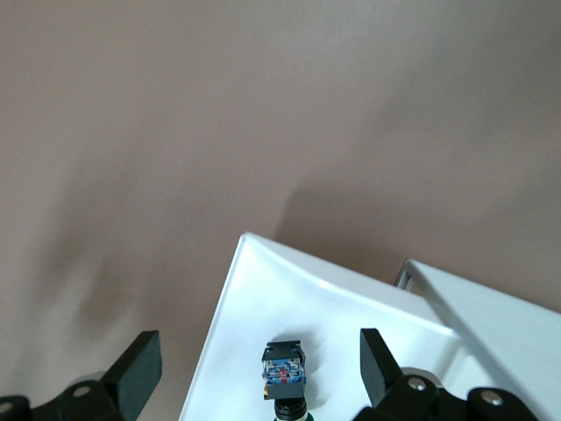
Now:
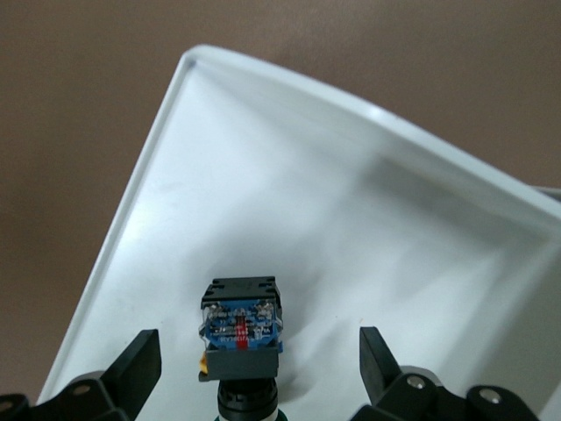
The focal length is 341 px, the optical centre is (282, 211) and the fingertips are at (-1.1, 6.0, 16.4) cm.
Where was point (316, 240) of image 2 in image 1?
[320, 321]
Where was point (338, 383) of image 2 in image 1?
[344, 397]
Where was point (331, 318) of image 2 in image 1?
[335, 361]
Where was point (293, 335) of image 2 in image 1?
[313, 372]
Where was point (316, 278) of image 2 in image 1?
[323, 340]
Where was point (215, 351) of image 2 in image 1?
[270, 384]
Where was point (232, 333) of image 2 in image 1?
[278, 375]
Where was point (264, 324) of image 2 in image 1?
[294, 371]
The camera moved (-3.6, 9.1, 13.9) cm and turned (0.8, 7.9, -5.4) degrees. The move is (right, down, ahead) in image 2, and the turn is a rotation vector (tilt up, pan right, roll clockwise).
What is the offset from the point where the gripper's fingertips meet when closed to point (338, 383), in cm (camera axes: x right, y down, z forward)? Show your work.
Same point in image 1: (344, 397)
Lens distortion: small
Without the rotation = (344, 397) rotated by (-0.8, -7.9, 5.4) degrees = (279, 404)
Shift in x = 279 - 338 = -59 px
Pixels from centre = 279 - 282 = -3 px
Depth = (focal length * move right - pixels from centre * move ahead) / shift = (341 * (-3.6) - (-3) * 13.9) / (-59) = (-1227.6 - (-41.7)) / (-59) = -1185.9 / (-59) = 20.1 cm
Right of the camera = (x - centre x) * depth / focal length = (338 - 282) * 20.1 / 341 = 3.3 cm
Down from the camera = (y - centre y) * depth / focal length = (383 - 211) * 20.1 / 341 = 10.1 cm
From the fingertips = (right, down, depth) - fingertips = (3.3, 10.1, 20.1) - (-1.1, 6.0, 16.4) = (4.4, 4.1, 3.7) cm
Between the fingers? no
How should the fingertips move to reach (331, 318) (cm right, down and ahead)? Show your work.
Same point in image 1: (335, 361)
Lens distortion: small
Without the rotation = (335, 361) rotated by (-0.8, -7.9, 5.4) degrees = (273, 367)
Shift in x = 273 - 331 = -58 px
Pixels from centre = 273 - 282 = -9 px
Depth = (focal length * move right - pixels from centre * move ahead) / shift = (341 * (-3.6) - (-9) * 13.9) / (-58) = (-1227.6 - (-125.1)) / (-58) = -1102.5 / (-58) = 19.0 cm
Right of the camera = (x - centre x) * depth / focal length = (331 - 282) * 19.0 / 341 = 2.7 cm
Down from the camera = (y - centre y) * depth / focal length = (318 - 211) * 19.0 / 341 = 6.0 cm
From the fingertips = (right, down, depth) - fingertips = (2.7, 6.0, 19.0) - (-1.1, 6.0, 16.4) = (3.8, 0.0, 2.6) cm
Between the fingers? no
